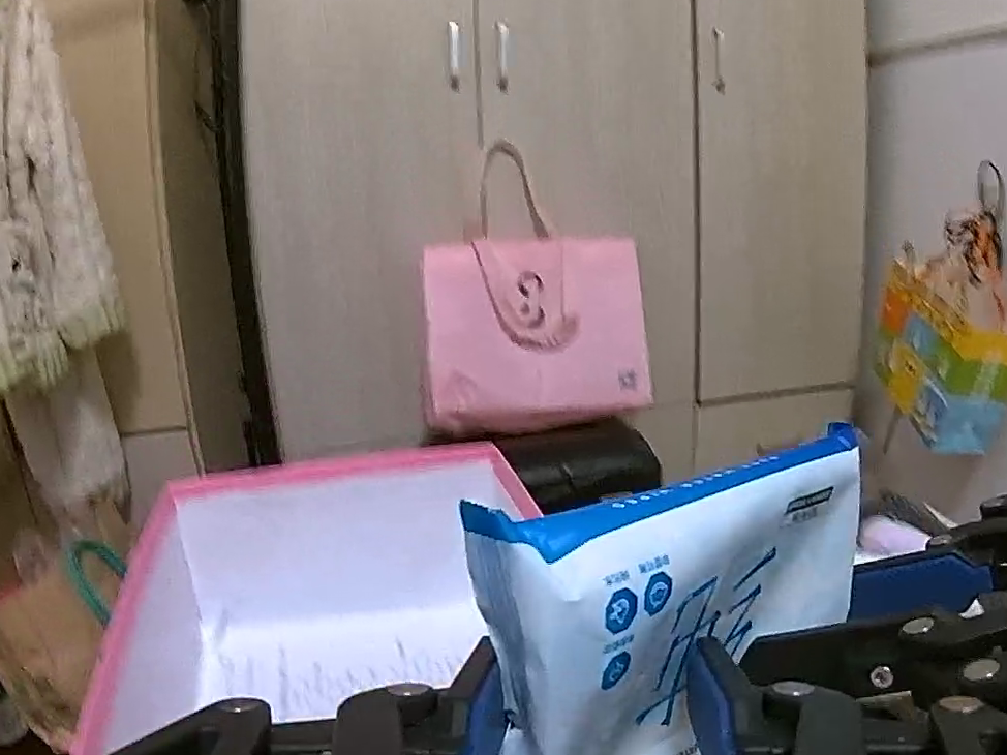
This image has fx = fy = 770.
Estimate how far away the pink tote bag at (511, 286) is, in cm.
110.5
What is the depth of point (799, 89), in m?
1.162
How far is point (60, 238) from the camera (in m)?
0.867
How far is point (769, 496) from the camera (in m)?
0.160
